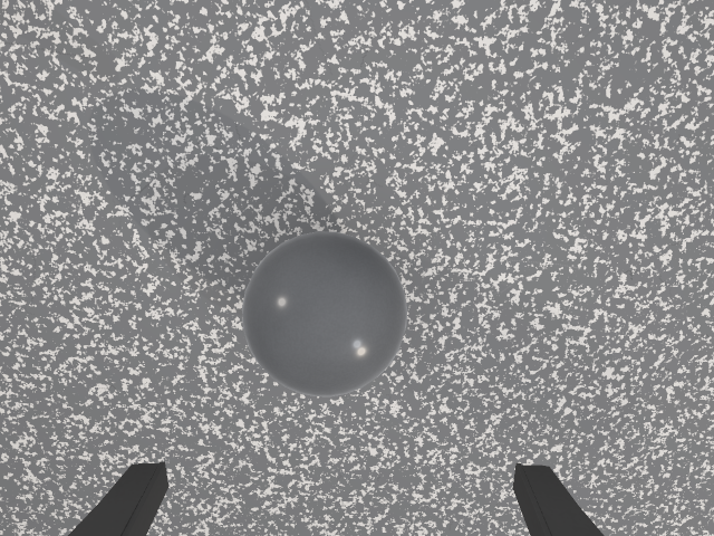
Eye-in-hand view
(1) Say how the jaws should travel, in their own frame, to arrive at the ball at 325,314.
Solution: Left by 0.007 metres, up by 0.007 metres and forward by 0.062 metres
(2) how much further forward from the jaw tips to pixel 684,418
Solution: 0.124 metres
(3) fingertips—pixel 544,373 distance?
Solution: 0.159 metres
(4) Is the pointing axis of your fingers within 0.03 metres of pixel 415,371? Write 1 for yes and 0 for no.
Solution: 0
(5) how far is pixel 684,418 off the gripper centerline, left or right?
Solution: Right by 0.159 metres
(6) Along the direction of approach, how far does pixel 415,371 lie ahead of the tips?
Solution: 0.120 metres
